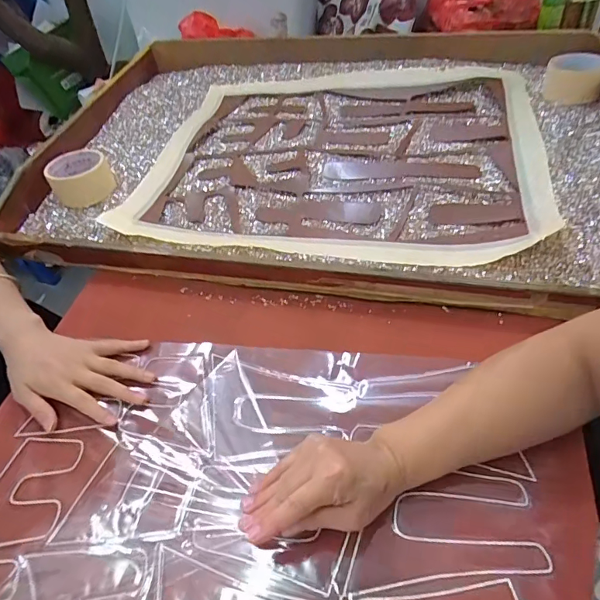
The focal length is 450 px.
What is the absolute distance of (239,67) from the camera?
0.940 m

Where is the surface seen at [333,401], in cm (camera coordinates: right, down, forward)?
(3.5, 10.6, 47.1)

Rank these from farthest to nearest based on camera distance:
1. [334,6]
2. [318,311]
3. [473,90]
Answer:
1. [334,6]
2. [473,90]
3. [318,311]

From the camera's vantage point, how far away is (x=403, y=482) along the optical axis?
1.210 feet

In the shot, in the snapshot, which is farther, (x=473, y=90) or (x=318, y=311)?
(x=473, y=90)

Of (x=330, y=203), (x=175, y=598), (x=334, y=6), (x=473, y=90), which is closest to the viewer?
(x=175, y=598)

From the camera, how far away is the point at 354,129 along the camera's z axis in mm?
779

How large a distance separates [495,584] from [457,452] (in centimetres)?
10.0

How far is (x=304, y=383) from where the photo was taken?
1.594 ft

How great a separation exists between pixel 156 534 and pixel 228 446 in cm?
9.6

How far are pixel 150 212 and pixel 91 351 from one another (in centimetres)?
23.9

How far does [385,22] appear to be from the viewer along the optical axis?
43.10 inches

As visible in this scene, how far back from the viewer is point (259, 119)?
824 mm

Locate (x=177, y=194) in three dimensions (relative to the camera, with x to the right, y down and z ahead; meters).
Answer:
(-0.194, -0.167, 0.709)

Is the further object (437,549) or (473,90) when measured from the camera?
(473,90)

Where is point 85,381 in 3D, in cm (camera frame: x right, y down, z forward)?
(-23.3, 8.8, 48.9)

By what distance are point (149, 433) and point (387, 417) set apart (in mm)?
243

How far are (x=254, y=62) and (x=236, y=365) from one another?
719 mm

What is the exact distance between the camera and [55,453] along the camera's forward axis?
452 mm

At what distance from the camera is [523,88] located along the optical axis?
0.777 m

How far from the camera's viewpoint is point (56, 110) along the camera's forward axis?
1383 mm

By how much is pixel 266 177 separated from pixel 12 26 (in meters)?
0.972

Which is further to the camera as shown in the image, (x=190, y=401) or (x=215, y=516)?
(x=190, y=401)
